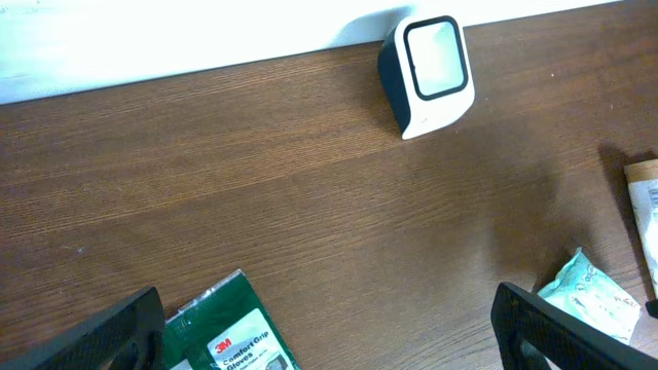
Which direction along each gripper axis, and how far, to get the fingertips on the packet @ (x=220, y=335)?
0.111 m to the left, then 0.213 m down, then 0.165 m forward.

